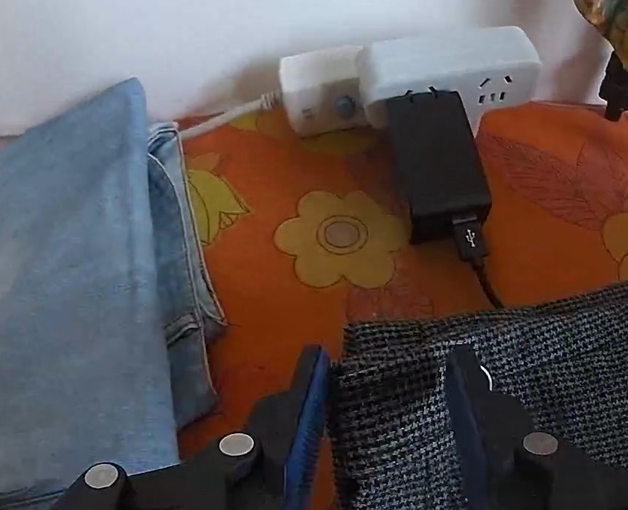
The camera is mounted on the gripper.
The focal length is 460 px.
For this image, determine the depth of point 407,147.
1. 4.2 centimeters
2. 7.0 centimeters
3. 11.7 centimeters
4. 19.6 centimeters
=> 4
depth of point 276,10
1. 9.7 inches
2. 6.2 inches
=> 1
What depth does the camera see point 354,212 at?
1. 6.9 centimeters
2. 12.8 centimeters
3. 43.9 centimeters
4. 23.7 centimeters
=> 4
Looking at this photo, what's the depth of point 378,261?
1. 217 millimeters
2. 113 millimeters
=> 1
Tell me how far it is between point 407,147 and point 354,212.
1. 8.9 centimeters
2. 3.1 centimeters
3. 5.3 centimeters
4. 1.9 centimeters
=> 3
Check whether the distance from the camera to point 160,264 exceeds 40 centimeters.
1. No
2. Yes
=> 1
